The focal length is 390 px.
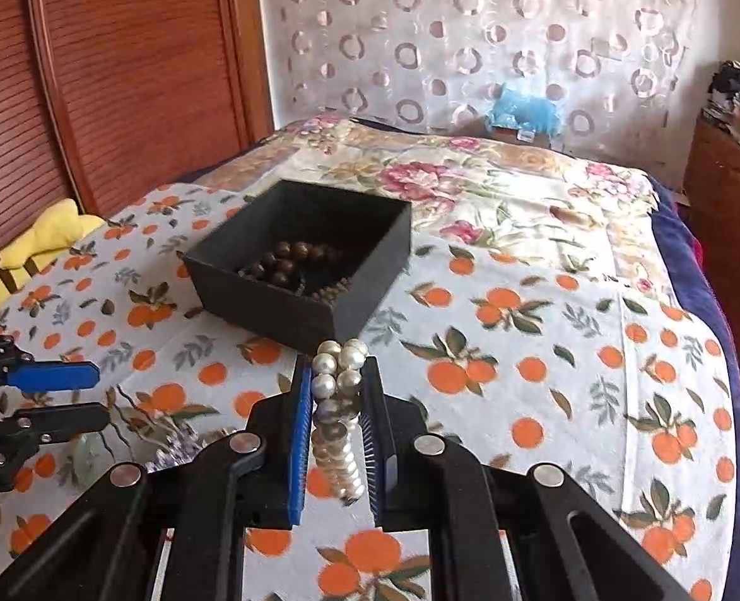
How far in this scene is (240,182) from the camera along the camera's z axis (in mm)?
1016

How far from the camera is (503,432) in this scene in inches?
8.36

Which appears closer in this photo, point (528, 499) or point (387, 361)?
point (528, 499)

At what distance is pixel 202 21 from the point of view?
94.0 centimetres

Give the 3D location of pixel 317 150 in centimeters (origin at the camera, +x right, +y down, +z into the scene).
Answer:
(-17.6, -51.7, 126.4)

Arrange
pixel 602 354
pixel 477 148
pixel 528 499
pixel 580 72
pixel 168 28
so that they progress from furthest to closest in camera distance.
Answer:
pixel 580 72
pixel 477 148
pixel 168 28
pixel 602 354
pixel 528 499

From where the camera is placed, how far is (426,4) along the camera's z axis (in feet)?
5.043

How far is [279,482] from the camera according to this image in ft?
0.242

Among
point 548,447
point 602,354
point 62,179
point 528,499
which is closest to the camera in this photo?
point 528,499

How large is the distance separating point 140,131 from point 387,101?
1.469 m

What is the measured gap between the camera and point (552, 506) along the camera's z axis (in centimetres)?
6.2

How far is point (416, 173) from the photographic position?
1161 millimetres

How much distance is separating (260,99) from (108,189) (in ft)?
5.029

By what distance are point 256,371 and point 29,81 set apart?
95.0 cm

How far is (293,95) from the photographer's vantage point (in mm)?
2126

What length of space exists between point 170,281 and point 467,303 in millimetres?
260

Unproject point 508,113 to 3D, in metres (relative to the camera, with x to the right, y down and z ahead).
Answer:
(0.728, -0.936, 1.740)

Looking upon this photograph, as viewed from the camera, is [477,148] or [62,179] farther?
[477,148]

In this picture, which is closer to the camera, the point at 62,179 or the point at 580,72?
the point at 62,179

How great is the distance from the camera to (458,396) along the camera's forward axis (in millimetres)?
234

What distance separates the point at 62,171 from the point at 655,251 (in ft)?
5.125

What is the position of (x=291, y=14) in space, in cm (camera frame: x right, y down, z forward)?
(-42.5, -164.9, 177.3)

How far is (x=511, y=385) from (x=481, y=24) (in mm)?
1976
